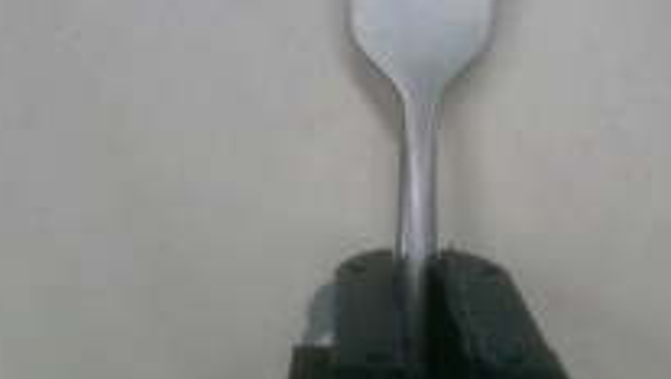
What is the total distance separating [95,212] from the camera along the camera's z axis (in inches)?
5.33

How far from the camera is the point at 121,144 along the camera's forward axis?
0.136 m

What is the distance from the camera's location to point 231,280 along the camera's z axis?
12.8 centimetres

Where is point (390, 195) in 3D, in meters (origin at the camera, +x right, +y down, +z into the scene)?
(0.010, 0.001, 0.122)

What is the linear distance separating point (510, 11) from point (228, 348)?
7.7 cm

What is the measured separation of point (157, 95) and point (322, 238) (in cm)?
4.2

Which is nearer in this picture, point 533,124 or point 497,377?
point 497,377

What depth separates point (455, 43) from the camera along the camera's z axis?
96 mm

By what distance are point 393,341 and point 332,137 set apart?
0.182 ft

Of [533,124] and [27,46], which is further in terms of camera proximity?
[27,46]

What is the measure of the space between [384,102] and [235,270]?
4.0 centimetres

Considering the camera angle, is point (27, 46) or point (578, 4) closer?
point (578, 4)

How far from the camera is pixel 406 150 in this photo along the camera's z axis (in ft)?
0.349

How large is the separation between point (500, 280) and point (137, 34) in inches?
3.40

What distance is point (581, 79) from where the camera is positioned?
0.388ft

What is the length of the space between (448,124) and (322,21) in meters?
0.030

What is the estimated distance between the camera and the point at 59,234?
0.136 metres

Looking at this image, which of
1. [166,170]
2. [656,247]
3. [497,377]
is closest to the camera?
[497,377]

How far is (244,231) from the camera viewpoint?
12.8 cm

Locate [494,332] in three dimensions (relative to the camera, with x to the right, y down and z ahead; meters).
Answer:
(0.018, 0.016, 0.078)

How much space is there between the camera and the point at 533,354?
0.243 feet

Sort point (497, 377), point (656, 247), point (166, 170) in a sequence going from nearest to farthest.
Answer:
point (497, 377)
point (656, 247)
point (166, 170)

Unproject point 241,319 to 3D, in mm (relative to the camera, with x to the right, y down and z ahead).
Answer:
(-17, 24, 127)
